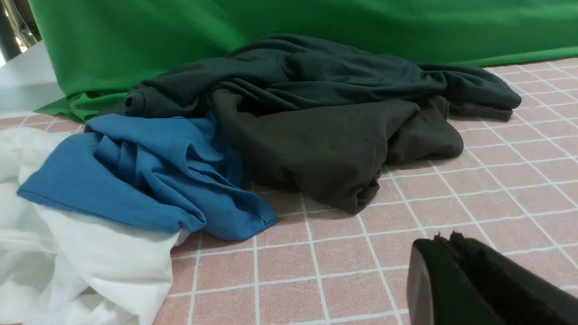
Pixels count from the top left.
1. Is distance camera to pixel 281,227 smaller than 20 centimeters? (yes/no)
no
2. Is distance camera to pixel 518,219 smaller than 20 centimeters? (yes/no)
no
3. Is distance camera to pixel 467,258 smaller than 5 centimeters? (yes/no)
no
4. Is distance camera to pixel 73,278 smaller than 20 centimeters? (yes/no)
no
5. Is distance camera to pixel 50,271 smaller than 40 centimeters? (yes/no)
yes
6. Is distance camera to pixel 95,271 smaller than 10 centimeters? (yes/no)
no
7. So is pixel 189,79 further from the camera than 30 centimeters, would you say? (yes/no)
yes
